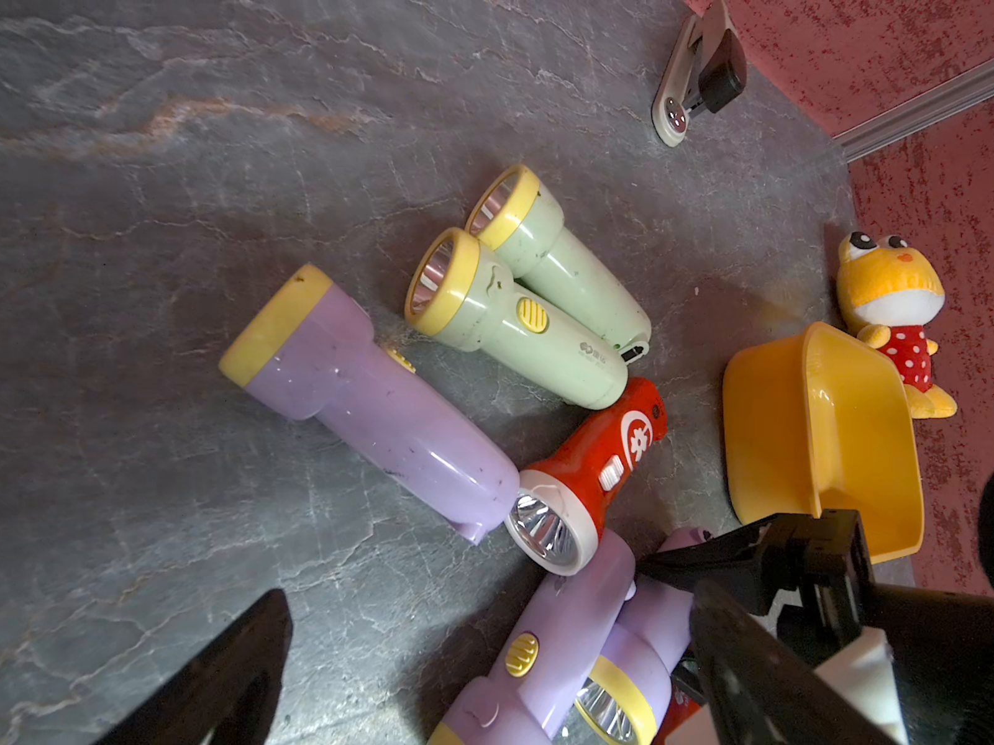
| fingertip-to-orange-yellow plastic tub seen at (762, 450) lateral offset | 7.6 inches to the right |
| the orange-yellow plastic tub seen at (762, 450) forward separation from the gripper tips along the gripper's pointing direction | 7.1 inches |
